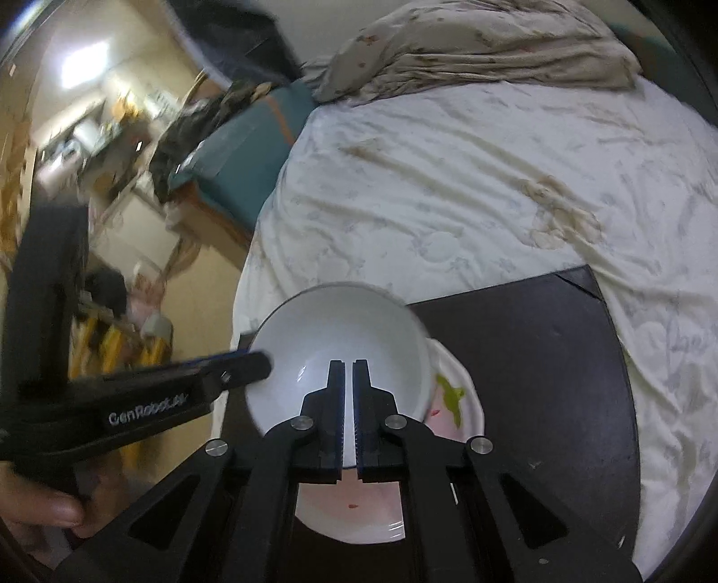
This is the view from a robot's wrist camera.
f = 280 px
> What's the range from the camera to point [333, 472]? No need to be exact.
roughly 65 millimetres
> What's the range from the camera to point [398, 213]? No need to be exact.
roughly 398 millimetres
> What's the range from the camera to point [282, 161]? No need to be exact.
roughly 702 millimetres
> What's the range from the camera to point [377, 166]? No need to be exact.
roughly 482 millimetres
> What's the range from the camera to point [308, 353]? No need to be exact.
roughly 163 millimetres
